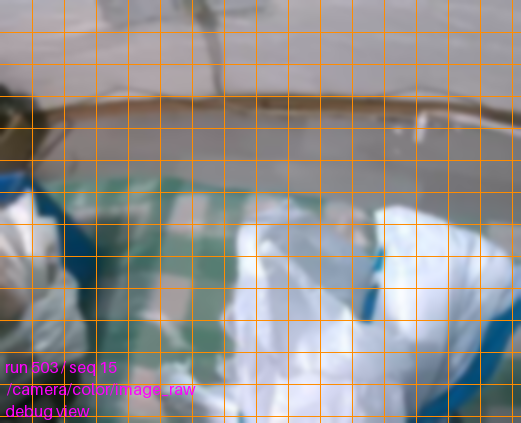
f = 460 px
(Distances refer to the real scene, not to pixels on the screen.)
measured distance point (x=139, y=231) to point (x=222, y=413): 275 millimeters
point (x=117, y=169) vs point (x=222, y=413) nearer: Point (x=222, y=413)
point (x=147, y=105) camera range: 1067 millimeters
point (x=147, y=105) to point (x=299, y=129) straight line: 390 millimeters
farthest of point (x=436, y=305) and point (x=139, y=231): Point (x=139, y=231)
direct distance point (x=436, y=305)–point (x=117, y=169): 989 millimeters
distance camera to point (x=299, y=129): 924 millimeters
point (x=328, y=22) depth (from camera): 768 millimeters
